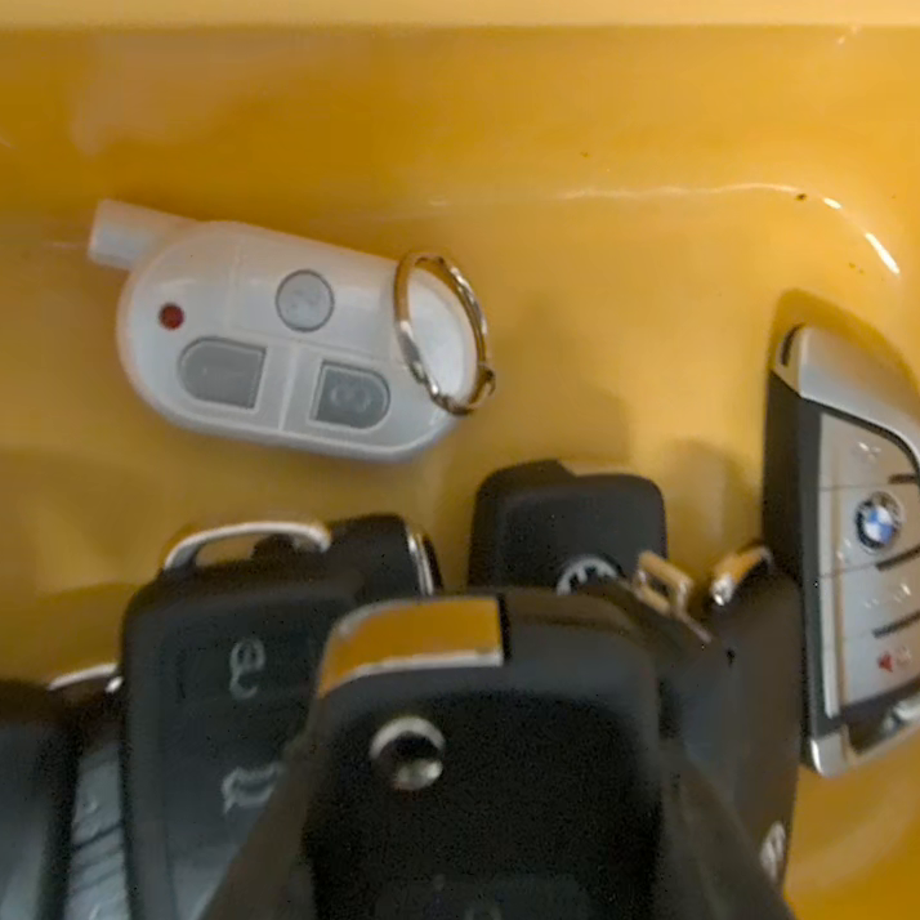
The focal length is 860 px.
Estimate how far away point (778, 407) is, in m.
0.156
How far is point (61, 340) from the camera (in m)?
0.125
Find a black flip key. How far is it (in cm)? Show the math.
Location: (570, 527)
Edges: (473, 521), (665, 531)
Size in the image = √((665 - 473)² + (531 - 521)²) = 192 px
True size ≈ 3.1 cm
Depth = focal length × true size / size in the image = 860 × 3.1 / 192 = 13.9 cm
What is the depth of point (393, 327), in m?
0.126
